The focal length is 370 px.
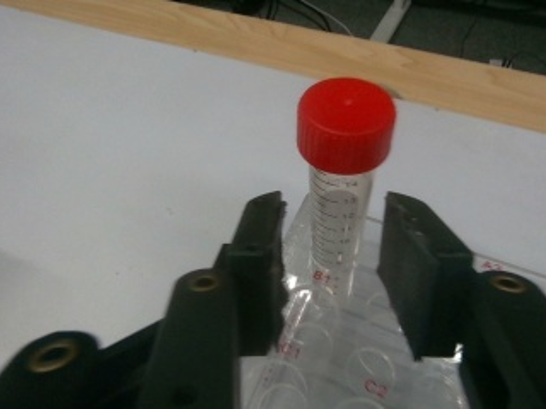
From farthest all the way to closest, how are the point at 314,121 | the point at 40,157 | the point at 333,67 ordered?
the point at 333,67 > the point at 40,157 > the point at 314,121

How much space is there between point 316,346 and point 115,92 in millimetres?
240

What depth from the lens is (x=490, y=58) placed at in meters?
1.24

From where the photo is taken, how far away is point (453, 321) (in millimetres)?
74

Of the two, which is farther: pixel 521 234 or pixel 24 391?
pixel 521 234

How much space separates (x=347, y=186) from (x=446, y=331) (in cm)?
3.7

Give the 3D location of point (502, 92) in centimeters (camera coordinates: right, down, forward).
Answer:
(18.6, -9.1, 28.7)

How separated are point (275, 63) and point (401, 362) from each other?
266 mm

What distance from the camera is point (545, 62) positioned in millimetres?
1209

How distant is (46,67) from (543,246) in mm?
380

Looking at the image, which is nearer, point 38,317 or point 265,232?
point 265,232

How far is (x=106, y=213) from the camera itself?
0.23 m

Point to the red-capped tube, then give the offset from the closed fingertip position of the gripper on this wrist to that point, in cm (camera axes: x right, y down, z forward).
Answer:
(345, 171), offset (-0.1, -1.3, -3.4)

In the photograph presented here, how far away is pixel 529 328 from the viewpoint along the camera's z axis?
2.18 inches

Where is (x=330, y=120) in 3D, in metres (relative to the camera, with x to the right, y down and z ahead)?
(0.012, -0.017, 0.074)

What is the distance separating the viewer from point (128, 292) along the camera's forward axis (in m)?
0.19

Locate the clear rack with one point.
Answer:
(345, 358)

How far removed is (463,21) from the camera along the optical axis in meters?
1.39

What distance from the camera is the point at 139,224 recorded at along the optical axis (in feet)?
0.72
